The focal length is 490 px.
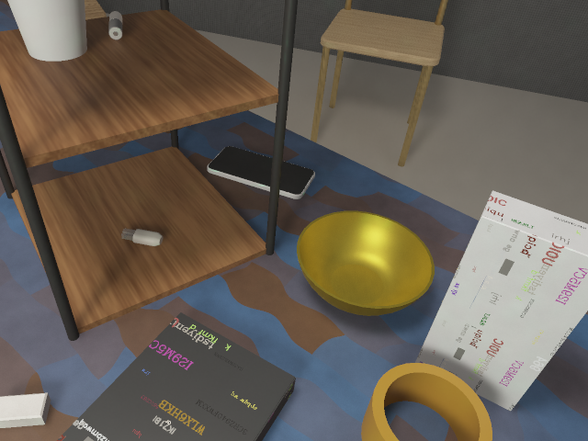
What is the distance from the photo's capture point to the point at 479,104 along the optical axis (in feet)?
8.401

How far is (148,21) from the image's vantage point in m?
0.566

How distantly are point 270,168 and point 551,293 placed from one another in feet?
1.397

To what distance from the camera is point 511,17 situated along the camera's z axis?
2539 mm

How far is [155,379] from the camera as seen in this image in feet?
1.385

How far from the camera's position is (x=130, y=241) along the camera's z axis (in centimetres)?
56.9

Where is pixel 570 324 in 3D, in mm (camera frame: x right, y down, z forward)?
(209, 79, 381)

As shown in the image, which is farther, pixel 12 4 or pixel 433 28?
pixel 433 28

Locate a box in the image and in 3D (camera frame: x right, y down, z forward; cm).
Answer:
(517, 296), at (17.4, 5.9, 39.0)

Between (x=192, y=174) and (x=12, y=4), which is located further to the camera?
(x=192, y=174)

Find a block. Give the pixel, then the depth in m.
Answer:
(20, 411), 0.396 m

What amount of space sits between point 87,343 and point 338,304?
25.0 cm

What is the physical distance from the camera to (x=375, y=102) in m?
2.476

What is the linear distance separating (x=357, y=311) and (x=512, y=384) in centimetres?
14.8

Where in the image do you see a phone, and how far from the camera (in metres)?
(259, 172), 0.701 metres

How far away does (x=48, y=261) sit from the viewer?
398 millimetres

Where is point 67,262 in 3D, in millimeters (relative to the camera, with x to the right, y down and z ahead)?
(-254, 47, 534)

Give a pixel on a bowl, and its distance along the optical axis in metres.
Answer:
(365,262), 0.586 metres

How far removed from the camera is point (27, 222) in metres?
0.575

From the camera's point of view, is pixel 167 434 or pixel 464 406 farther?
pixel 464 406

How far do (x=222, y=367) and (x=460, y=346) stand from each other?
0.708 ft
